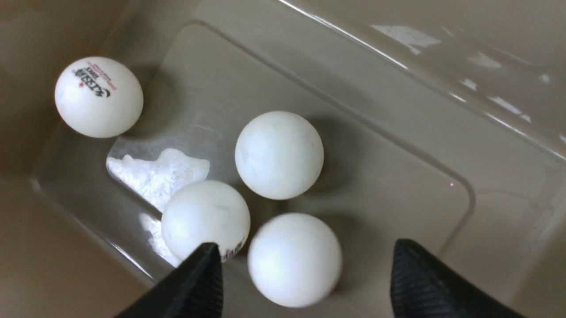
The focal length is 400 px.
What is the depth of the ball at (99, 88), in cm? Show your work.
True size ≈ 3.7 cm
Endpoints: (99, 57), (99, 137)
Size in the image = 137 − 57 = 80 px
Depth = focal length × true size / size in the image = 400 × 3.7 / 80 = 18.5 cm
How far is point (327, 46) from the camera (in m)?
0.20
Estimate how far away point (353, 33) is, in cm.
19.7
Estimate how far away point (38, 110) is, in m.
0.21
